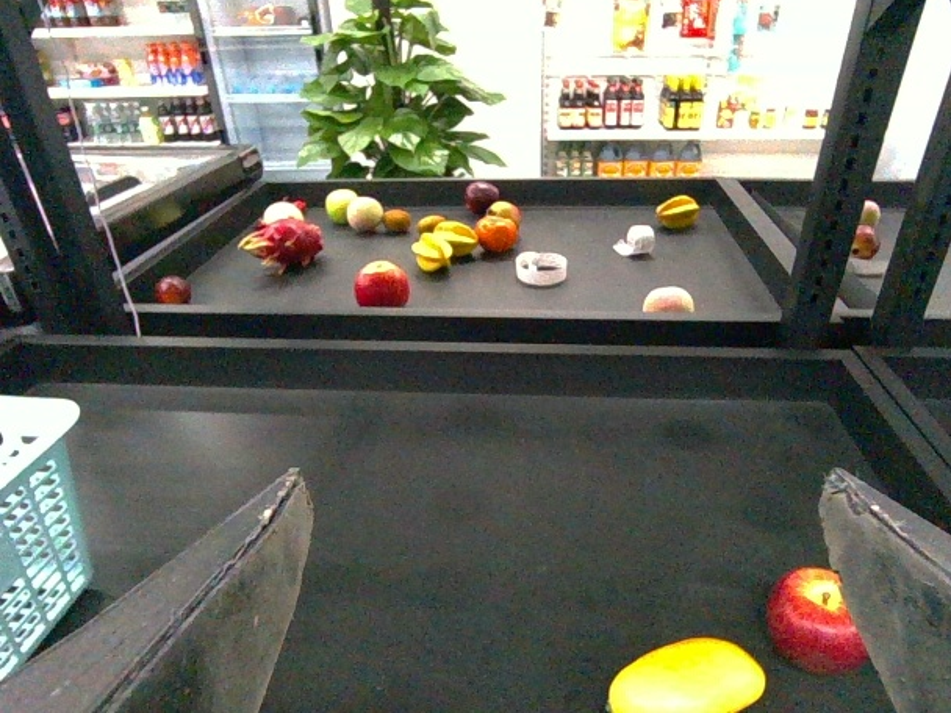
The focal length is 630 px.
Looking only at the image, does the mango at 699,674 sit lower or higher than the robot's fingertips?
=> Lower
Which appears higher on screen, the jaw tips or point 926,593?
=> The jaw tips
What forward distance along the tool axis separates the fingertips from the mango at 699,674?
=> Approx. 20.0 cm
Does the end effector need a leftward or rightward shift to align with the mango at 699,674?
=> Right
